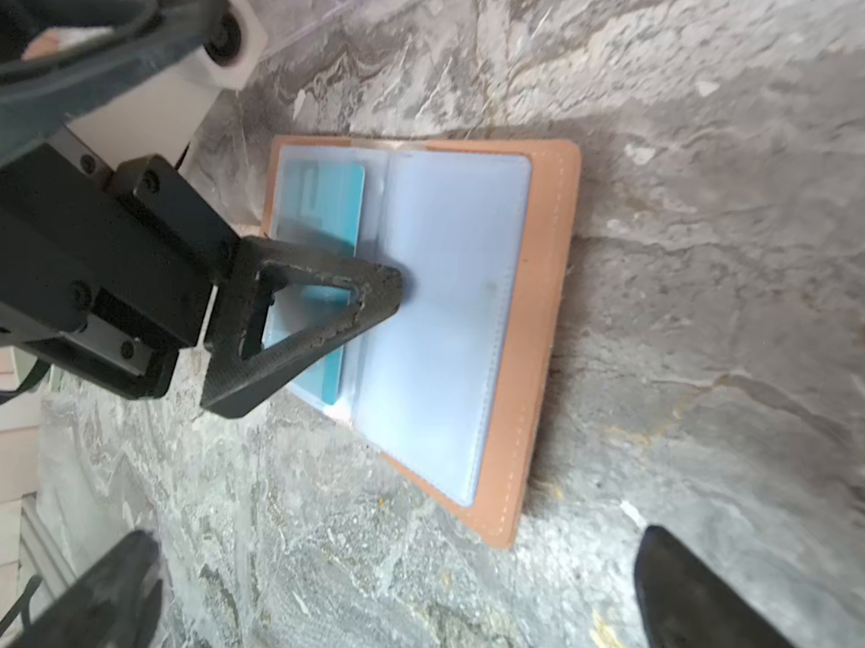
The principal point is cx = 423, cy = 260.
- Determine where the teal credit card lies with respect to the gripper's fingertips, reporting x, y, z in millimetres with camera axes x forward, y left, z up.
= (112, 26, 79)
